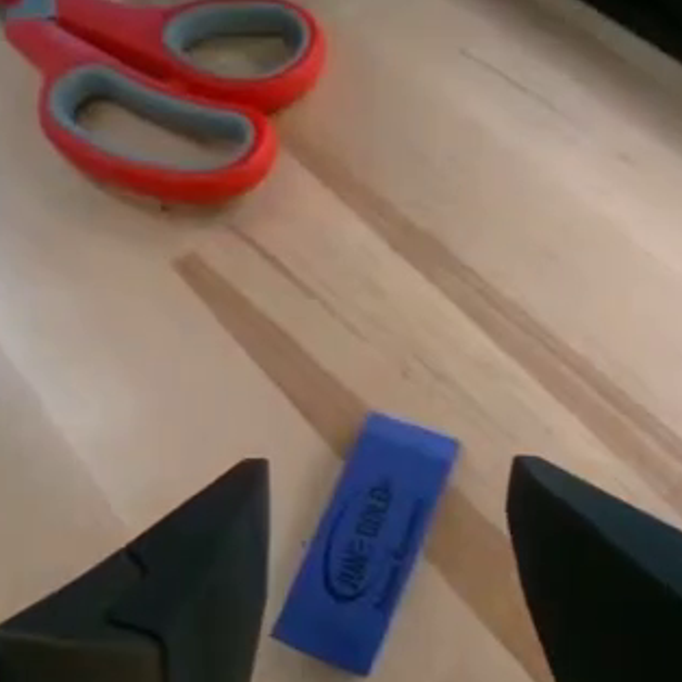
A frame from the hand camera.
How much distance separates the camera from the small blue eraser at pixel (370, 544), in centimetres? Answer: Approximately 13.8 cm.
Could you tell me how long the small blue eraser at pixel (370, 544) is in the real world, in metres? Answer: Approximately 0.049 m.
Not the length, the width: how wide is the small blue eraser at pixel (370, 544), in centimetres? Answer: Approximately 2.0 cm.
